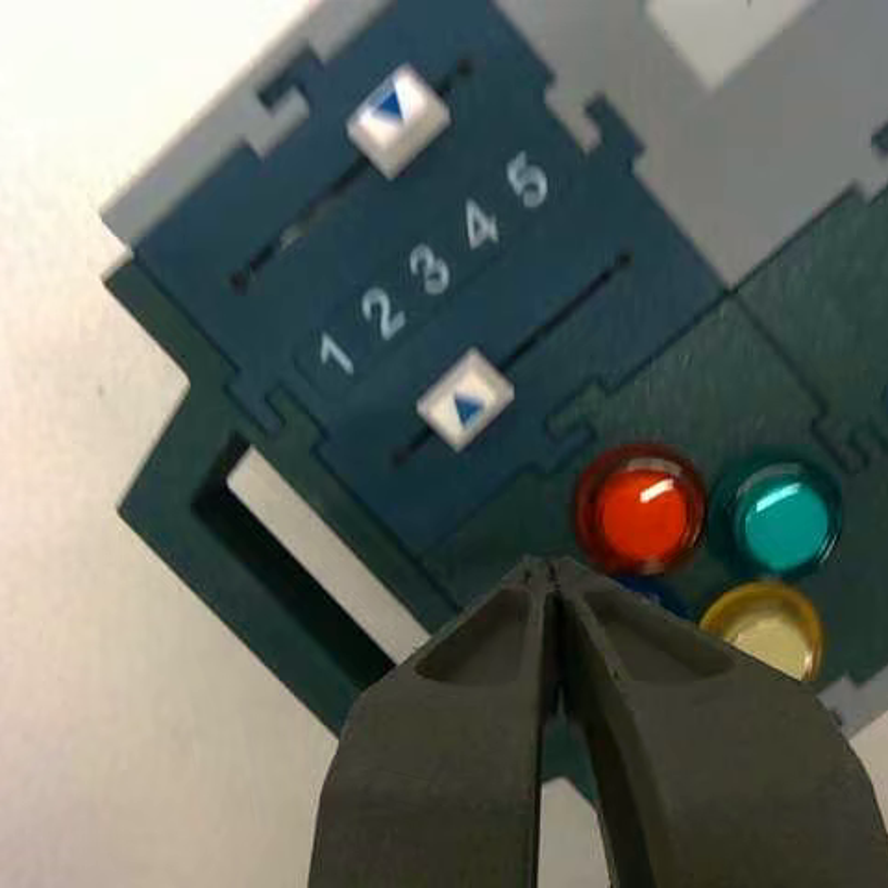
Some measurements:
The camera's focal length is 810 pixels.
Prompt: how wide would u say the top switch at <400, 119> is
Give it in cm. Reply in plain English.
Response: 2.0 cm or so.

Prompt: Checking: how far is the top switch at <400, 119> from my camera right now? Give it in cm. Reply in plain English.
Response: 17.6 cm, roughly.

